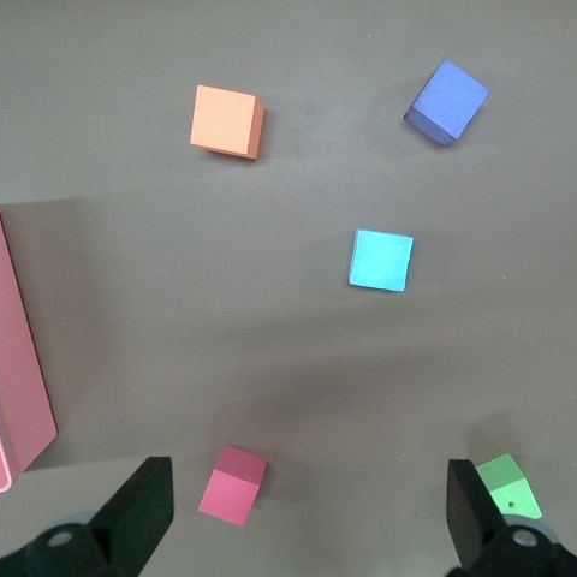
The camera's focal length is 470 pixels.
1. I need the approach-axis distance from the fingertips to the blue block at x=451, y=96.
0.334 m.
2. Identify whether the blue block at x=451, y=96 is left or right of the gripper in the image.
Right.
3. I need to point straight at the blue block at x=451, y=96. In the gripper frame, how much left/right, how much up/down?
Right 0.122 m, up 0.236 m.
